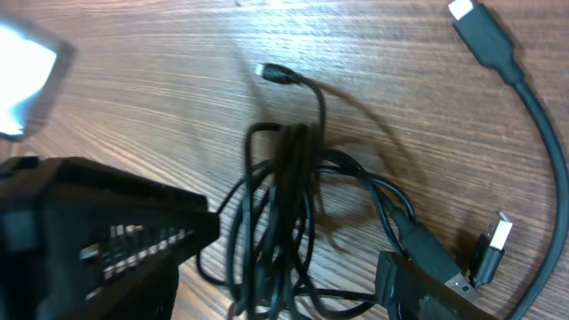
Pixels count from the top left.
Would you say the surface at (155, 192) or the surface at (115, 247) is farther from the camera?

The surface at (155, 192).

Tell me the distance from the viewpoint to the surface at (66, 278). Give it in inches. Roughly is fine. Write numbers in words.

Four inches.

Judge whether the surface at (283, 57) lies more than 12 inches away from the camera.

No.

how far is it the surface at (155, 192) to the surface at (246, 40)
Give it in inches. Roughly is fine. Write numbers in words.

Four inches.

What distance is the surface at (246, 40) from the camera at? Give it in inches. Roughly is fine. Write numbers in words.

Seven inches.

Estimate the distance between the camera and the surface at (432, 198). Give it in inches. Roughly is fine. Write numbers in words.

Five inches.

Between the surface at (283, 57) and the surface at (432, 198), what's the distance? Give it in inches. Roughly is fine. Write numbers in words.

Five inches.

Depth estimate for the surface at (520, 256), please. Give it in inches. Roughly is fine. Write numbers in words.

Five inches.

